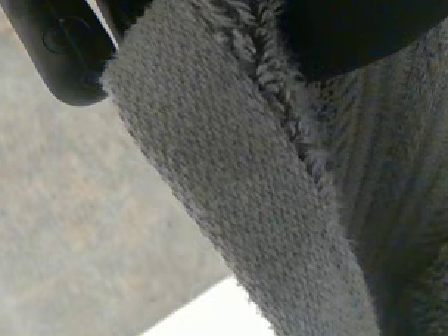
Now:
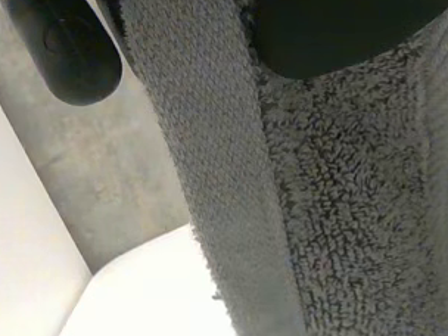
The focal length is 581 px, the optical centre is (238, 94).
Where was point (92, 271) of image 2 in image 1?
out of view
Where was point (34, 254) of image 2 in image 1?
out of view
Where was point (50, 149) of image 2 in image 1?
out of view
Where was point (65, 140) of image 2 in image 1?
out of view
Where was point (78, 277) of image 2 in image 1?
out of view
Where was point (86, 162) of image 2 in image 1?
out of view
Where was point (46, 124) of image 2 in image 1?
out of view
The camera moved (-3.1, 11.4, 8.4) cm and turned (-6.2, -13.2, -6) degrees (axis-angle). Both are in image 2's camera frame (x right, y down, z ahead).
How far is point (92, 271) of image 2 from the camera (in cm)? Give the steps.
Same point in image 1: out of view, so can't triangulate
Estimated depth ≈ 68.3 cm
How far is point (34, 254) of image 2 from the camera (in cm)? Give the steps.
Same point in image 1: out of view, so can't triangulate
Estimated depth ≈ 58.1 cm
